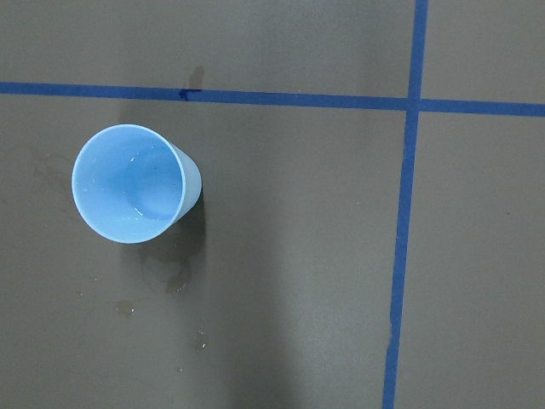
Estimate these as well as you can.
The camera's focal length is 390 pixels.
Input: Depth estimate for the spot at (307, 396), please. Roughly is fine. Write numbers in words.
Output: Thirty-five centimetres
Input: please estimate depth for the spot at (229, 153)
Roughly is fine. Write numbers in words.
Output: Thirty-three centimetres
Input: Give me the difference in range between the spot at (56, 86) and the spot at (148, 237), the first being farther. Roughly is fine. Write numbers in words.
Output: Eight centimetres
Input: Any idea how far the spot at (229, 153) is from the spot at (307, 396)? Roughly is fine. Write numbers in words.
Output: Twenty-two centimetres
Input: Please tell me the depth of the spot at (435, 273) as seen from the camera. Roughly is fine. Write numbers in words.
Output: Thirty-three centimetres
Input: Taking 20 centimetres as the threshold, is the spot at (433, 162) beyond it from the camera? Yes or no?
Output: Yes
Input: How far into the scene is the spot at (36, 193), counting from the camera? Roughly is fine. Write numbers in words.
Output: Thirty-five centimetres
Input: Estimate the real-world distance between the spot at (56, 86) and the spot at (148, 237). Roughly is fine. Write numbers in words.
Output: Eighteen centimetres
